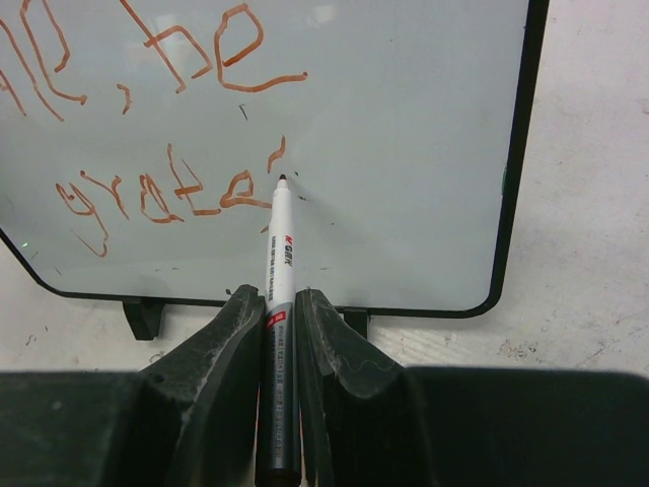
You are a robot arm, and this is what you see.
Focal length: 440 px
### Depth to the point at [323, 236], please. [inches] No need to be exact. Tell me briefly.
I'd say 9 inches.

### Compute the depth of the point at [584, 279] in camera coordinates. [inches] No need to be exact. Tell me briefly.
Looks like 10 inches.

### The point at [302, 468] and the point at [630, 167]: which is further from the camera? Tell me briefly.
Probably the point at [630, 167].

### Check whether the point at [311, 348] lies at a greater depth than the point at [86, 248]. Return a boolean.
False

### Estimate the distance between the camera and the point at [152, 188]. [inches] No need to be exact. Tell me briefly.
Roughly 9 inches from the viewpoint.

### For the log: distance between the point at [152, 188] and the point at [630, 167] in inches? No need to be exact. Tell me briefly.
Roughly 11 inches.

